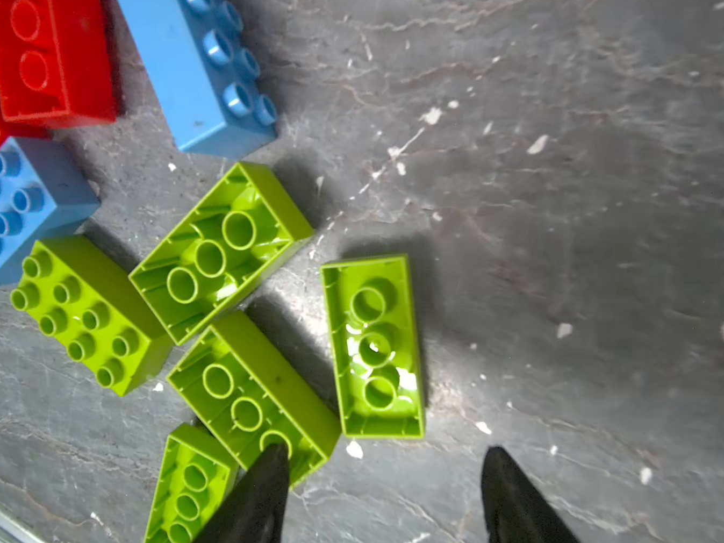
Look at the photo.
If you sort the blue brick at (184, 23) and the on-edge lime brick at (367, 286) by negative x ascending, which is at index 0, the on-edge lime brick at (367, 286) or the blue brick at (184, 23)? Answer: the on-edge lime brick
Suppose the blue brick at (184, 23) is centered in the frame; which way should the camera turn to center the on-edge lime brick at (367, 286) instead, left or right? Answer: right
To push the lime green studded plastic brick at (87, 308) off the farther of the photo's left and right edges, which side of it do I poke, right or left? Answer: left
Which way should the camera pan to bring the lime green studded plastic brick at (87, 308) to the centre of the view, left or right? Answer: left
